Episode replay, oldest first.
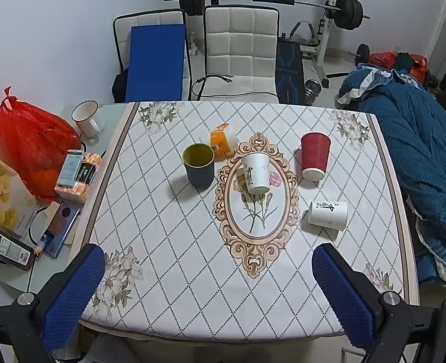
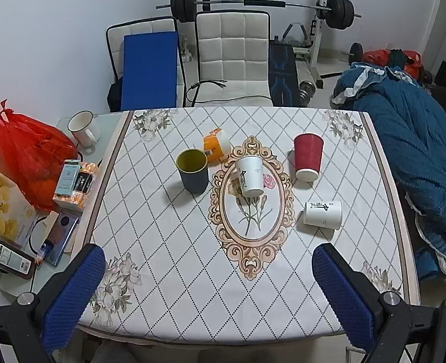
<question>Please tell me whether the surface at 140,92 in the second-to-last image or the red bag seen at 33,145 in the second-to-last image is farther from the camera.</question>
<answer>surface at 140,92 in the second-to-last image</answer>
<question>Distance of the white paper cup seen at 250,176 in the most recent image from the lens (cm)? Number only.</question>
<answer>60.8</answer>
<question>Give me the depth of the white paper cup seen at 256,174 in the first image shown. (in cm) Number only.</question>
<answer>59.9</answer>
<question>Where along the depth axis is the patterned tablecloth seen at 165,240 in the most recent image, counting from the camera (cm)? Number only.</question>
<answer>58.4</answer>
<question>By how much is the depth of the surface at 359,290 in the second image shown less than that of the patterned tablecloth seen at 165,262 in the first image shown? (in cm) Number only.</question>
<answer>46.0</answer>
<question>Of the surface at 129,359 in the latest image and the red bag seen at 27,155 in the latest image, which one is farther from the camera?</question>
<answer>surface at 129,359 in the latest image</answer>
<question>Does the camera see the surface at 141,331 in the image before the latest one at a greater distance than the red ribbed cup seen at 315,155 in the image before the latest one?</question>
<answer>No</answer>
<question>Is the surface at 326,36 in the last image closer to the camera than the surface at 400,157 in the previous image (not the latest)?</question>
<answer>No</answer>
